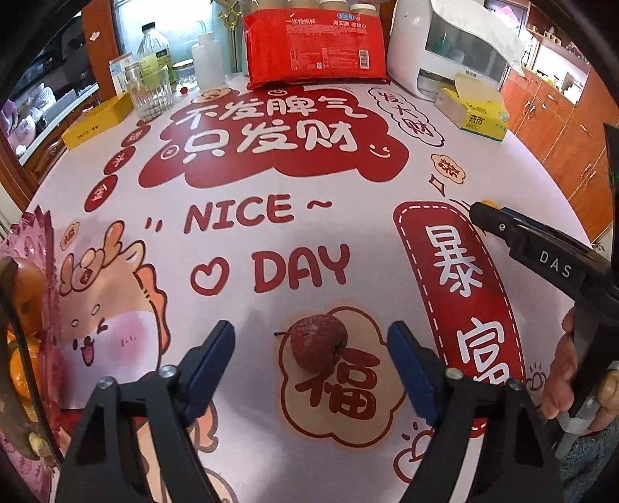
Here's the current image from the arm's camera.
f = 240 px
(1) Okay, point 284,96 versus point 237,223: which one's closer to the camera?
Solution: Point 237,223, I think.
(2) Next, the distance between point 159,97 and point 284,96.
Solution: Around 0.231 meters.
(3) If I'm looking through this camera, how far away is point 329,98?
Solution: Around 0.320 meters.
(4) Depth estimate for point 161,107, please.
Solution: 0.299 meters, roughly.
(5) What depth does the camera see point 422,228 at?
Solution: Approximately 0.190 meters.
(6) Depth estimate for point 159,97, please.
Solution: Around 0.288 meters.
